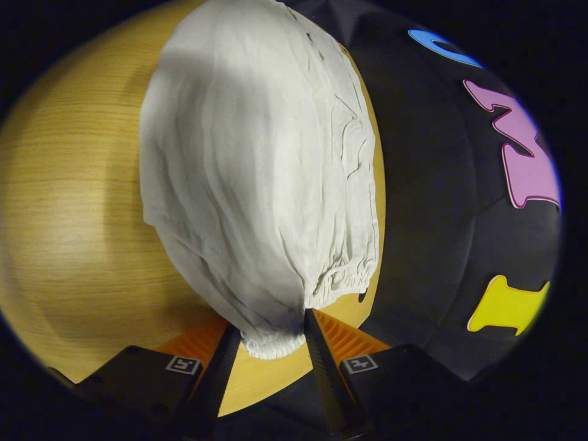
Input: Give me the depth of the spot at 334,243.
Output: That's 21.4 centimetres.
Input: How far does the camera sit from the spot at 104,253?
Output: I'd estimate 6.5 centimetres.
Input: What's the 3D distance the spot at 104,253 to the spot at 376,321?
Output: approx 64.0 centimetres
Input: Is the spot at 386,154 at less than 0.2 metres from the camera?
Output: Nope.
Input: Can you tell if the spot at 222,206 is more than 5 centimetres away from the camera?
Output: Yep.
